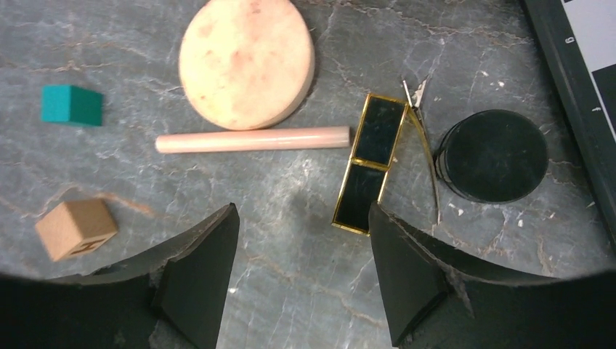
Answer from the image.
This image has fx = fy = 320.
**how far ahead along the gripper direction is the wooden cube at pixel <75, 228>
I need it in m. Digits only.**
0.020

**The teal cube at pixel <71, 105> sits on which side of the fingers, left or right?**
left

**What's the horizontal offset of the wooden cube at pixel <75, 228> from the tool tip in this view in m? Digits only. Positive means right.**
-0.149

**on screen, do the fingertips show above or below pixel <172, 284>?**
above

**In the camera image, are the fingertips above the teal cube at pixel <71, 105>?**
no

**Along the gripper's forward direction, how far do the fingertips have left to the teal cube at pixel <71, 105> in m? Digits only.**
0.090

